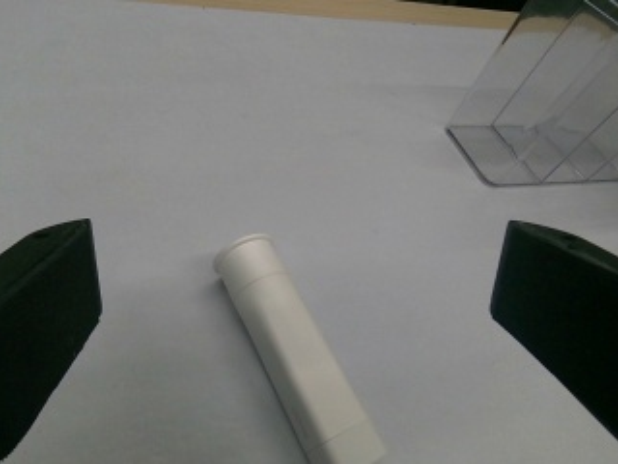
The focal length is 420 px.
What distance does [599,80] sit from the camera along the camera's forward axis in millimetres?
223

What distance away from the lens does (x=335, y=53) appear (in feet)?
1.081

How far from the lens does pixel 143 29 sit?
27.8 cm

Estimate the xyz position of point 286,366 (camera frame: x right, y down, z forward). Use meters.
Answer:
(-0.008, 0.047, 0.146)

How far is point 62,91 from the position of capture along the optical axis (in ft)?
0.721

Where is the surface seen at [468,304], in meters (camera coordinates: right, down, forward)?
(0.076, 0.035, 0.210)

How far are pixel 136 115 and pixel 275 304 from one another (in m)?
0.143

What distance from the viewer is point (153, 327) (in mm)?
157

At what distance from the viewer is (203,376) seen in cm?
15.2

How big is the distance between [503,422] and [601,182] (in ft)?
0.720

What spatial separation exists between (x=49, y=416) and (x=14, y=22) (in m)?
0.246

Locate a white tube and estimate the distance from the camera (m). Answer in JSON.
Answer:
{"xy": [298, 360], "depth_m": 0.146}

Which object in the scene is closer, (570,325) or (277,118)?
(570,325)

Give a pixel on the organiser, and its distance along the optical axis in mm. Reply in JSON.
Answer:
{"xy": [576, 107], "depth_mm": 236}

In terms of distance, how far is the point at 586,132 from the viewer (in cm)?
25.8

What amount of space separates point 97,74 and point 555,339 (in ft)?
0.842

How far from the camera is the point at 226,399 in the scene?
5.89 inches

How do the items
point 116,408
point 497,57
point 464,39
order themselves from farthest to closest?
point 464,39 > point 497,57 > point 116,408

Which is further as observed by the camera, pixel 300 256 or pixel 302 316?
pixel 300 256
